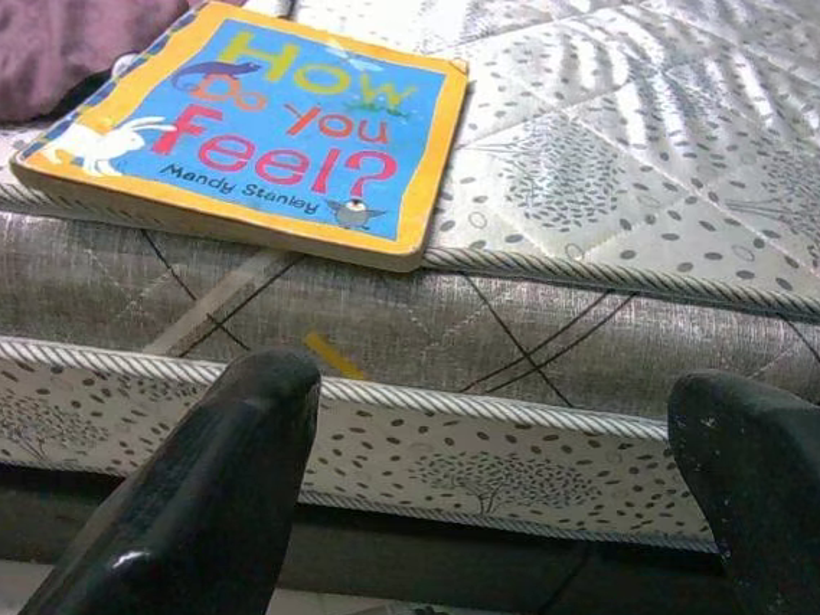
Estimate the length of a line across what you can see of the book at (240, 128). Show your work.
Real size ~ 16.2 cm
Opposite edges: (95, 93), (439, 178)
Apparent size = sqrt((439 - 95)**2 + (178 - 93)**2) = 354 px
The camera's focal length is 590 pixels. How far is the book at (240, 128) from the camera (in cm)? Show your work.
Depth = focal length * real size / apparent size = 590 * 16.2 / 354 = 27.0 cm
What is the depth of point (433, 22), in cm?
40.6
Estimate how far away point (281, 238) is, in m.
0.238
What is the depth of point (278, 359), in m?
0.091
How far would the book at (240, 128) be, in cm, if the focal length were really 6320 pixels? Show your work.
Depth = focal length * real size / apparent size = 6320 * 16.2 / 354 = 289.2 cm
